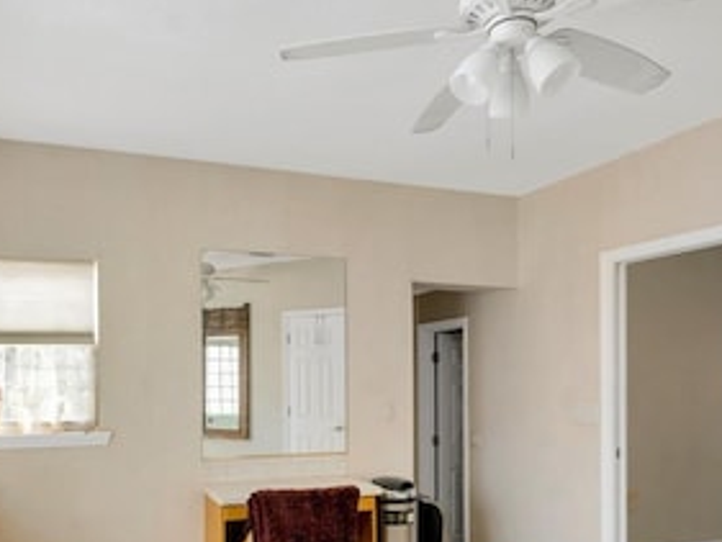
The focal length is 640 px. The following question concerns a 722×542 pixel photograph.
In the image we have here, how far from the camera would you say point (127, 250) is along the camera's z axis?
353 centimetres

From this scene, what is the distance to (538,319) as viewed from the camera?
449 centimetres

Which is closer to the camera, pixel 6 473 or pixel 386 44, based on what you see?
pixel 386 44

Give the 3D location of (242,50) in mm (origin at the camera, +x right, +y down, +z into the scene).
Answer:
(-474, -817, 2592)

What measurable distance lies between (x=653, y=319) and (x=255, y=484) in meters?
3.38

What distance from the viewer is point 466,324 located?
202 inches

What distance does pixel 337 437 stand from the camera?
12.9ft

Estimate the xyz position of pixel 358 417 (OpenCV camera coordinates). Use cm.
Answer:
(-3, 95, 400)

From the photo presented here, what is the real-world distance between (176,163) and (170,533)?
2123 millimetres

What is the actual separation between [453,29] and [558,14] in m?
0.26

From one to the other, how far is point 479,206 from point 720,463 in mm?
2917

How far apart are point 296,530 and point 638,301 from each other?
133 inches

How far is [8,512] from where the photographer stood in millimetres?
3005

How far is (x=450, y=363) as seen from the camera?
5356mm

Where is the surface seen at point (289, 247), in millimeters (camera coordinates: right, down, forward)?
(-467, -112, 3985)

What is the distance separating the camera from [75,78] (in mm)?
2763

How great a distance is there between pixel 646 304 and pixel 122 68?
4.16 metres

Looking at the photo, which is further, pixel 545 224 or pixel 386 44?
pixel 545 224

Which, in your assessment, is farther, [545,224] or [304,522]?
[545,224]

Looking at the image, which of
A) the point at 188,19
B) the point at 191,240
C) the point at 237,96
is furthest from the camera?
the point at 191,240

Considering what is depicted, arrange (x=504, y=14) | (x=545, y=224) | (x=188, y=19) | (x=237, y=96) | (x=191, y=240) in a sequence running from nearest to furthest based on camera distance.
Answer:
(x=504, y=14) < (x=188, y=19) < (x=237, y=96) < (x=191, y=240) < (x=545, y=224)

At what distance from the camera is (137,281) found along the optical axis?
352 centimetres

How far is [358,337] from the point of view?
13.5ft
